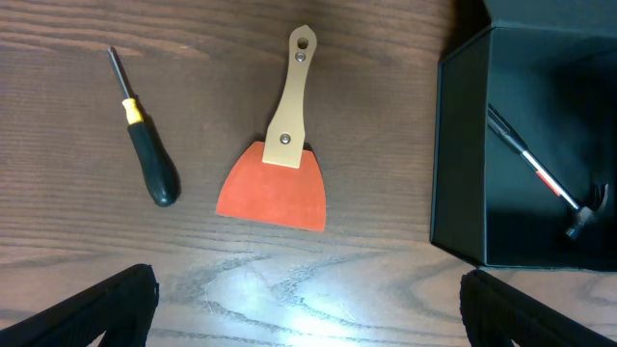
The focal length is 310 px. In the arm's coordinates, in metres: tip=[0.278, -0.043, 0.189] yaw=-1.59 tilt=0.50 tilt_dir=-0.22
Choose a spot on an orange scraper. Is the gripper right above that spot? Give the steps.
Orange scraper: at (273, 192)
Where the gripper would land: (287, 218)
Offset right in the picture: about -0.013 m
Offset up in the picture: about 0.023 m
Picture right, in the arm's axes = (cos(yaw), sin(yaw)) = (cos(-1.59), sin(-1.59)) = (-0.019, -1.000)
Picture up, in the arm's axes = (-sin(yaw), cos(yaw)) = (1.000, -0.019)
Move = offset right * picture right + offset up * picture up = -0.013 * (-0.019, -1.000) + 0.023 * (1.000, -0.019) = (0.023, 0.013) m
Target = tip + move = (0.278, -0.043) + (0.023, 0.013) = (0.301, -0.030) m
Length of the move = sqrt(0.023^2 + 0.013^2) = 0.026 m
Lined up (within 0.02 m)? 0.026 >= 0.02, so no
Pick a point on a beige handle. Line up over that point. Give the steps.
Beige handle: at (285, 129)
Where the gripper would land: (287, 218)
Offset right in the picture: about -0.003 m
Offset up in the picture: about 0.079 m
Picture right, in the arm's axes = (cos(yaw), sin(yaw)) = (cos(-1.59), sin(-1.59)) = (-0.019, -1.000)
Picture up, in the arm's axes = (-sin(yaw), cos(yaw)) = (1.000, -0.019)
Move = offset right * picture right + offset up * picture up = -0.003 * (-0.019, -1.000) + 0.079 * (1.000, -0.019) = (0.079, 0.001) m
Target = tip + move = (0.278, -0.043) + (0.079, 0.001) = (0.357, -0.042) m
Length of the move = sqrt(0.079^2 + 0.001^2) = 0.079 m
Lined up already (within 0.02 m)? 0.079 >= 0.02, so no
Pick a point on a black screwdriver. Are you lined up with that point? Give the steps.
Black screwdriver: at (157, 169)
Where the gripper would land: (287, 218)
Offset right in the picture: about -0.112 m
Offset up in the picture: about 0.043 m
Picture right, in the arm's axes = (cos(yaw), sin(yaw)) = (cos(-1.59), sin(-1.59)) = (-0.019, -1.000)
Picture up, in the arm's axes = (-sin(yaw), cos(yaw)) = (1.000, -0.019)
Move = offset right * picture right + offset up * picture up = -0.112 * (-0.019, -1.000) + 0.043 * (1.000, -0.019) = (0.045, 0.111) m
Target = tip + move = (0.278, -0.043) + (0.045, 0.111) = (0.323, 0.068) m
Length of the move = sqrt(0.045^2 + 0.111^2) = 0.120 m
Lined up (within 0.02 m)? 0.120 >= 0.02, so no
